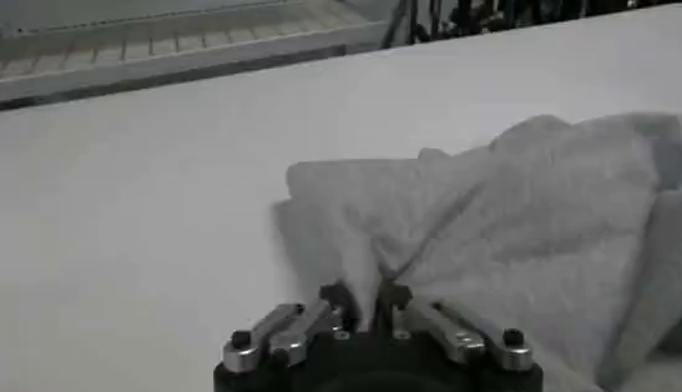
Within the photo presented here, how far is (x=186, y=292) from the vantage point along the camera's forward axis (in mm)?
254

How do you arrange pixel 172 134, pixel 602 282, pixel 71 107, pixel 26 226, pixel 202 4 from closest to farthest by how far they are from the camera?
1. pixel 602 282
2. pixel 26 226
3. pixel 172 134
4. pixel 71 107
5. pixel 202 4

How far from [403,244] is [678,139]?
0.20m

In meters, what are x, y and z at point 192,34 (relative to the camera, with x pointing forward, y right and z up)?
(1.001, -0.364, 0.396)

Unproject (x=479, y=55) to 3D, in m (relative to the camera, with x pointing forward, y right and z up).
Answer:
(0.589, 0.199, 0.202)

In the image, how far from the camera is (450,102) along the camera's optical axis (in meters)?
0.47

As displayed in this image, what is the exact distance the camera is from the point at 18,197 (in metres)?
0.35

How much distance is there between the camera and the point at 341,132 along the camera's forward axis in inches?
16.45

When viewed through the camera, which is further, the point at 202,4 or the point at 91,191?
the point at 202,4

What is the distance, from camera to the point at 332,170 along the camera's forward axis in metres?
0.29

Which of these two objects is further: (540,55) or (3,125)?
(540,55)

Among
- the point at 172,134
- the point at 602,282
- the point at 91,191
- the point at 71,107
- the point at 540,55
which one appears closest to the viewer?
the point at 602,282

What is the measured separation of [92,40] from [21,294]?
3.111 feet

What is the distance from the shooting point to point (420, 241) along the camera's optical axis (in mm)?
237

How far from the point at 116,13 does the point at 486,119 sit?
3.553 ft

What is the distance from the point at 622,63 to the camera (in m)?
0.55

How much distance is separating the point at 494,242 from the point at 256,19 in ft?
3.34

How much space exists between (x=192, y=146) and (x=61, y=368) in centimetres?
23.8

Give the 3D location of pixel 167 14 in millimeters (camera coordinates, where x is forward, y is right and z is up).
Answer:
(1137, -484, 506)

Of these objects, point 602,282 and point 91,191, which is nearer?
point 602,282

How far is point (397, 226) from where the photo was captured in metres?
0.24

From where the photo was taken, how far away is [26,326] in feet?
0.78

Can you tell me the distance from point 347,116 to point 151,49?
0.69 meters
